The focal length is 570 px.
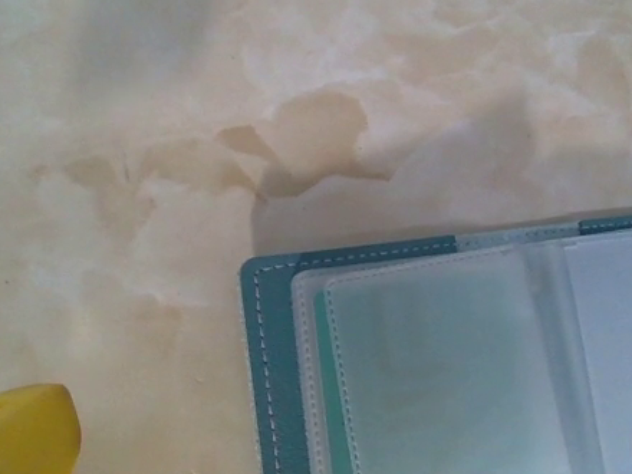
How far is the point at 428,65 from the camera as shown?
162 millimetres

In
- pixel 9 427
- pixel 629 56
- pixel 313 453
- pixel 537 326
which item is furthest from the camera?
pixel 629 56

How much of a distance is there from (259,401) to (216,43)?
0.294 ft

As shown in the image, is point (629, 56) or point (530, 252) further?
point (629, 56)

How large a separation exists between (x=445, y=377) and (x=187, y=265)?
69 millimetres

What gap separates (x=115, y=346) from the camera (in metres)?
0.130

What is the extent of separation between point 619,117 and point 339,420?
0.133 m

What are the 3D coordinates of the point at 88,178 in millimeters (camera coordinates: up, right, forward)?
(14, -53, 134)

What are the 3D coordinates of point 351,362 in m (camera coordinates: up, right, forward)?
(-0.030, 0.009, 0.135)

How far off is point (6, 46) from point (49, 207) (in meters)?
0.040

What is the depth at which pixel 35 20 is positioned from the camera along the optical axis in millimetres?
136

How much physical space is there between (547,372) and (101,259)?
116 mm

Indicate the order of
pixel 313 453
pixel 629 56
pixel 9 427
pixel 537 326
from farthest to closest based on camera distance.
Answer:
pixel 629 56, pixel 537 326, pixel 313 453, pixel 9 427

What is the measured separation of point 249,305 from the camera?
0.133 metres

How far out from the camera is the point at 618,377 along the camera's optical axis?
0.153 metres

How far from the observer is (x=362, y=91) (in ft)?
0.509

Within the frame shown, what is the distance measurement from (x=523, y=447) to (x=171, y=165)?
0.112 meters

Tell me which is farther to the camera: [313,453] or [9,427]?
[313,453]

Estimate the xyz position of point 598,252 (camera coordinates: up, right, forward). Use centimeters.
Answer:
(-0.5, 8.3, 16.1)

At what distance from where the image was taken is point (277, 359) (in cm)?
13.2

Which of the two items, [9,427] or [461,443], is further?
[461,443]

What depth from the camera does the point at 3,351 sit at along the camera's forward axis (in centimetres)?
12.4

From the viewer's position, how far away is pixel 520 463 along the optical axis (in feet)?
0.461
